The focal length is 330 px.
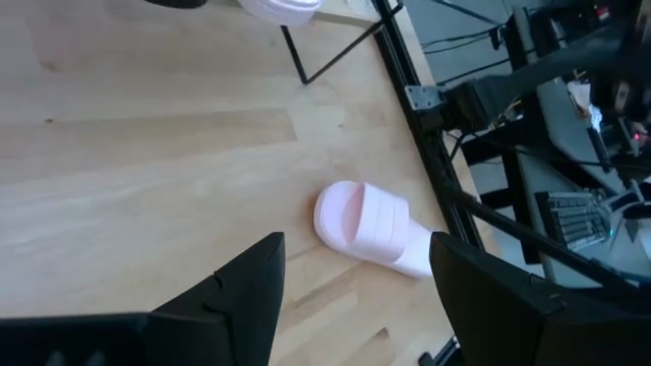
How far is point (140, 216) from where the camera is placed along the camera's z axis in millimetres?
298

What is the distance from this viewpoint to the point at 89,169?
0.282m

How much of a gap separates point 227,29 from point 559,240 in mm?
829

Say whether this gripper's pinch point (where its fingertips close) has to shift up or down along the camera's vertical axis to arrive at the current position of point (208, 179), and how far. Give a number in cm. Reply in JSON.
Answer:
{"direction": "up", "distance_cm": 2.6}

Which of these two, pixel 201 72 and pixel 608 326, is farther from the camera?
pixel 201 72

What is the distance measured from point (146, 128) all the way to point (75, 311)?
0.171m

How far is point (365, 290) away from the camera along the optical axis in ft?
1.487

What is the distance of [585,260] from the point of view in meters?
0.496

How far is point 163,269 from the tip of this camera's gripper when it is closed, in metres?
0.254

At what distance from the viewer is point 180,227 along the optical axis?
0.318m

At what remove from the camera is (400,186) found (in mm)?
575

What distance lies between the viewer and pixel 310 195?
437mm

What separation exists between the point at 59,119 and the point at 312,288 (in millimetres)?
303

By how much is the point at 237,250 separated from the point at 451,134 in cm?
53.0

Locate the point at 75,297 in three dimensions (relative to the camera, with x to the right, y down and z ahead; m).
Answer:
(-0.196, 0.086, 0.252)

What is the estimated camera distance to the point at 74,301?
9.91 inches

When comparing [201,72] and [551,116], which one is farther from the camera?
[551,116]

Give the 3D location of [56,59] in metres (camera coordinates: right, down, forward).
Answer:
(-0.241, -0.113, 0.289)

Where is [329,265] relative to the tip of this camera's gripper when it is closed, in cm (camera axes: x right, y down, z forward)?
(-0.9, 8.3, 31.4)

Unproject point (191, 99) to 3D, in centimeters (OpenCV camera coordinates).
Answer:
(-15.1, -9.7, 36.4)

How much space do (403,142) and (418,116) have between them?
70 millimetres

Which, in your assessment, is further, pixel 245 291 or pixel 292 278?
pixel 292 278

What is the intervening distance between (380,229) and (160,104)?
293 millimetres

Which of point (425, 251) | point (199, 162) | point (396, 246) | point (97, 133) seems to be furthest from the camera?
point (425, 251)

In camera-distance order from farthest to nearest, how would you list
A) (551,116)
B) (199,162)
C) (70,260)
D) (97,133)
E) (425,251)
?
(551,116), (425,251), (199,162), (97,133), (70,260)

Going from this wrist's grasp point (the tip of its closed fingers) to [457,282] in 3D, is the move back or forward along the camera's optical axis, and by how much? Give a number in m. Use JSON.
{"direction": "back", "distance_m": 0.022}

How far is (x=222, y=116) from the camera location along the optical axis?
38.3 centimetres
